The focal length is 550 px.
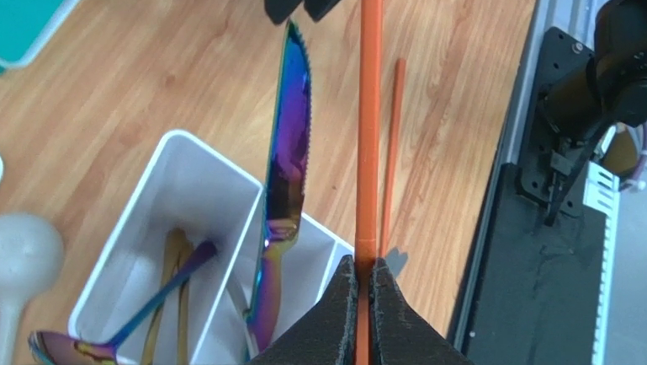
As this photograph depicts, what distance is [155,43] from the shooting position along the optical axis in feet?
1.32

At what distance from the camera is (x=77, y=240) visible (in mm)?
340

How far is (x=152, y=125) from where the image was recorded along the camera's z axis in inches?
14.98

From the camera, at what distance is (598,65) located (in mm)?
417

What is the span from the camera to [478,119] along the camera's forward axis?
48.5 centimetres

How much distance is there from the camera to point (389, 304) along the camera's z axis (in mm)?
108

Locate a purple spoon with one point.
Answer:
[87, 351]

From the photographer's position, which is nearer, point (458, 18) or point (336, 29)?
point (336, 29)

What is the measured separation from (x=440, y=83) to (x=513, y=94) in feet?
0.29

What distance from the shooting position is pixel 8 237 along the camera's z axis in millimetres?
302

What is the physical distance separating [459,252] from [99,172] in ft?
0.88

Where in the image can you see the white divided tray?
[151, 213]

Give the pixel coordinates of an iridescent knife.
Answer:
(283, 163)

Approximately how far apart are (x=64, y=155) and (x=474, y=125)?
1.062ft

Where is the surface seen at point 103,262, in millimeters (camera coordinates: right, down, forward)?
(-83, 30, 211)

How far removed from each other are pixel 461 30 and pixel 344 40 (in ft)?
0.42

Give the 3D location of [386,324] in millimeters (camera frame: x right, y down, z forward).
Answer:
(11, 26, 97)

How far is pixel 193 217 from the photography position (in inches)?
12.78

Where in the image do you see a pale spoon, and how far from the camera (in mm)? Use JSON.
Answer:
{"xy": [16, 264], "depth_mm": 302}

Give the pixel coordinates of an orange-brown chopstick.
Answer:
[372,87]

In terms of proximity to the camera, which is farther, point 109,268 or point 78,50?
point 78,50

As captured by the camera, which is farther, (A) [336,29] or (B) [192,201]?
(A) [336,29]
